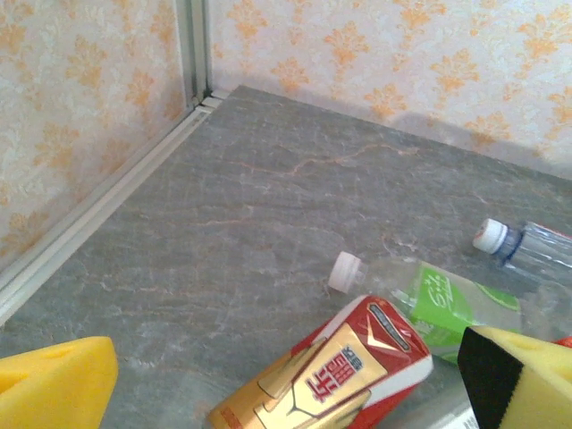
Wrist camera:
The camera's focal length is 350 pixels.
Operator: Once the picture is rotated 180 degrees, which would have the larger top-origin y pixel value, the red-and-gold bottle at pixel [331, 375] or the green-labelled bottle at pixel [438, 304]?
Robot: the green-labelled bottle
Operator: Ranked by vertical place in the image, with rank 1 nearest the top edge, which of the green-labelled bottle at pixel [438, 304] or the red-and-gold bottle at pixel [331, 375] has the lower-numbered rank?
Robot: the green-labelled bottle
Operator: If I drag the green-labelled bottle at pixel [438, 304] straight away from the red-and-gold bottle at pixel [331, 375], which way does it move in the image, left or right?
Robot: right
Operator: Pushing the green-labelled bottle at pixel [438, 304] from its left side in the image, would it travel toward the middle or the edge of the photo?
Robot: the edge
